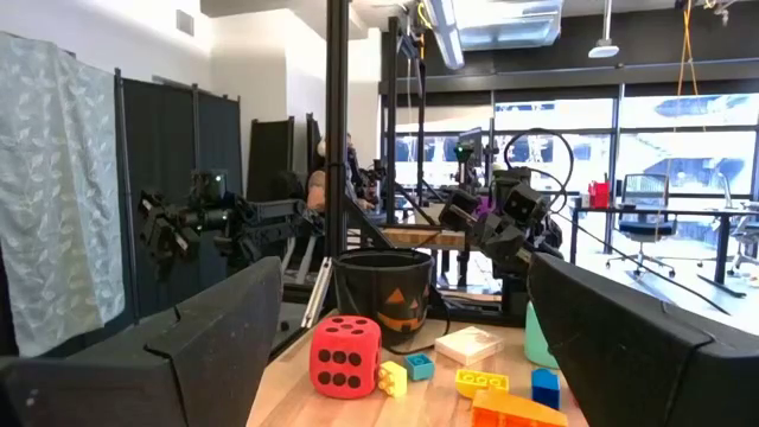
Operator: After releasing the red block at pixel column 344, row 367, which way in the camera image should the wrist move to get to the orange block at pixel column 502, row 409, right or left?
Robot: right
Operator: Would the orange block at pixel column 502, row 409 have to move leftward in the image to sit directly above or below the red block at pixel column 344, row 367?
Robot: yes
